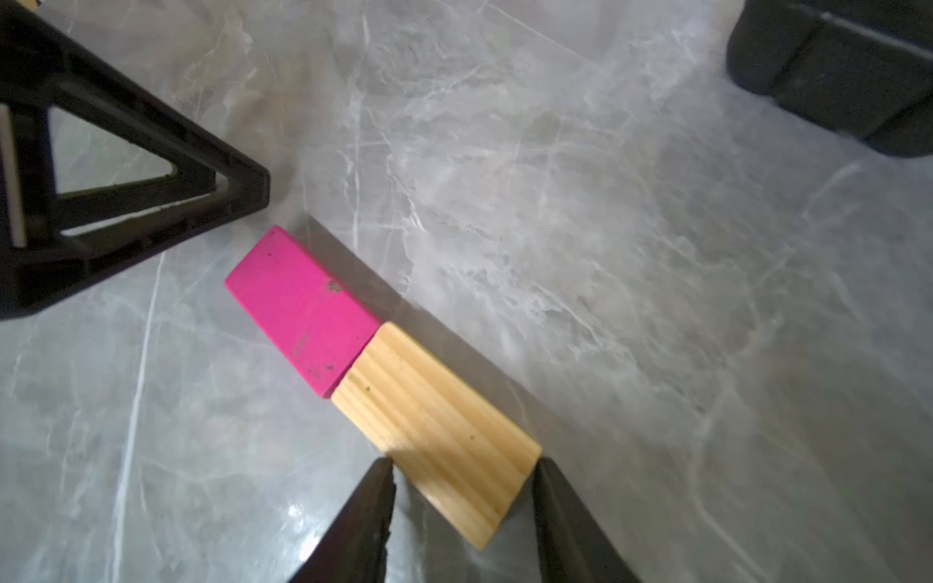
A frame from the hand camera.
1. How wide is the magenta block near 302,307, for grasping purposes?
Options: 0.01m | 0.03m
0.03m
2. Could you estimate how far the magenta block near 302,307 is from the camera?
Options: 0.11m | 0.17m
0.11m
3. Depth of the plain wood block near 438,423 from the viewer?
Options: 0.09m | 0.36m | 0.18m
0.09m
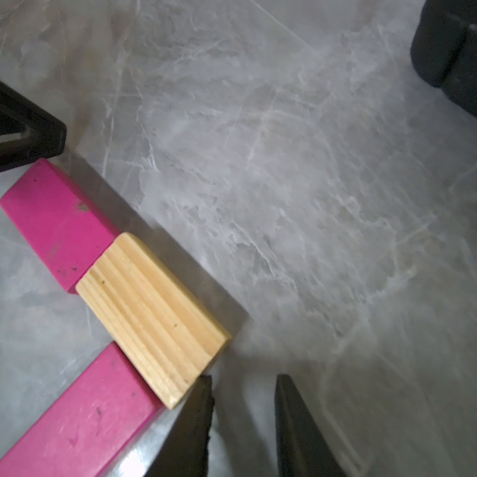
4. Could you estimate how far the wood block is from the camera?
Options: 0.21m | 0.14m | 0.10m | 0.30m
0.10m
